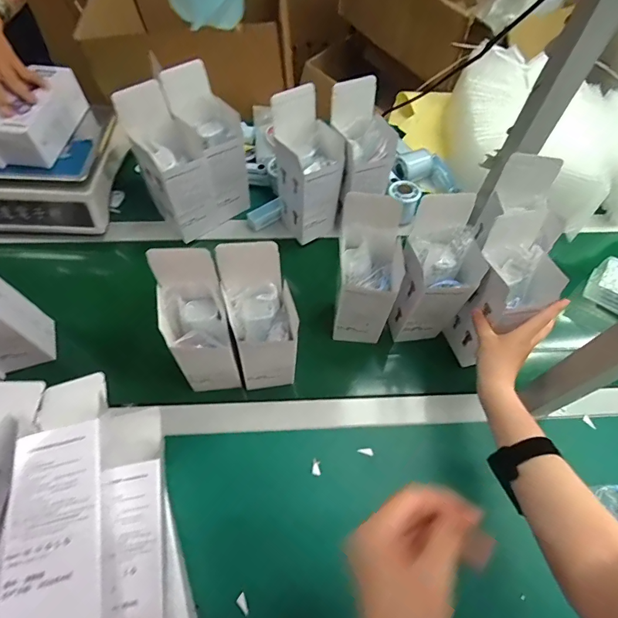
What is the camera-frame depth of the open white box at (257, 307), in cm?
53.1
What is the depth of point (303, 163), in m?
0.613
